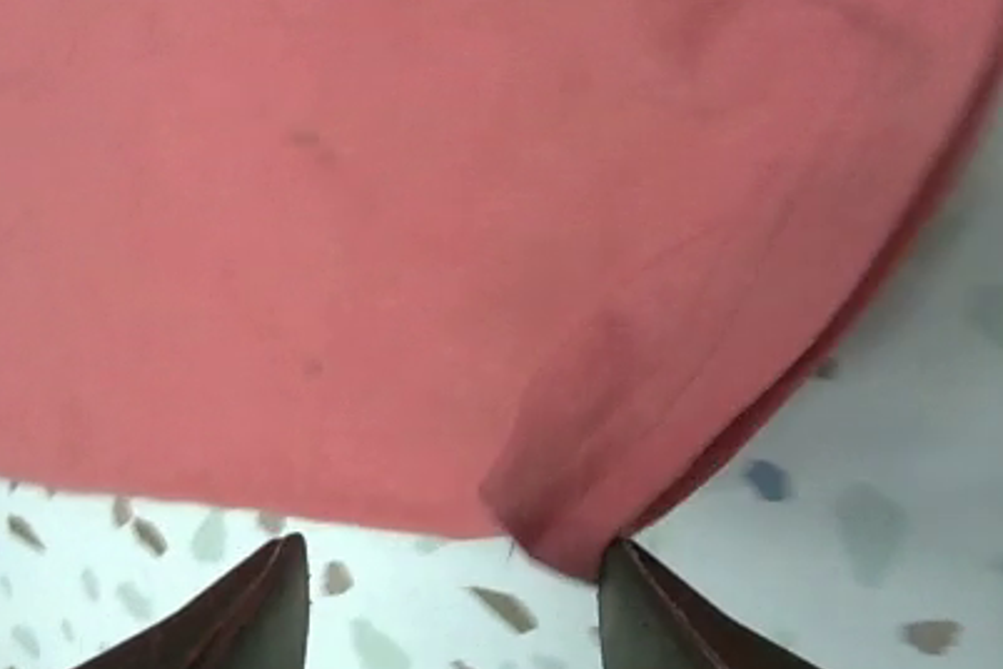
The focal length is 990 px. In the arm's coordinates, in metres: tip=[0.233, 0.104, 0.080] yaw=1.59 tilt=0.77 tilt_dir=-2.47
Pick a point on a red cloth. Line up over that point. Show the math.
Red cloth: at (358, 175)
Spot straight below the gripper: (610, 452)
Offset right in the picture ≈ -0.064 m
Offset up in the picture ≈ 0.054 m
Picture right, in the arm's axes = (cos(yaw), sin(yaw)) = (cos(1.59), sin(1.59)) = (-0.019, 1.000)
Picture up, in the arm's axes = (-sin(yaw), cos(yaw)) = (-1.000, -0.019)
Move = offset right × picture right + offset up × picture up = -0.064 × (-0.019, 1.000) + 0.054 × (-1.000, -0.019) = (-0.053, -0.065) m
Goal = tip + move = (0.233, 0.104) + (-0.053, -0.065) = (0.180, 0.039) m
Distance to move = √((-0.053)² + (-0.065)²) = 0.084 m
Already lined up (within 0.02 m)? 0.084 ≥ 0.02, so no
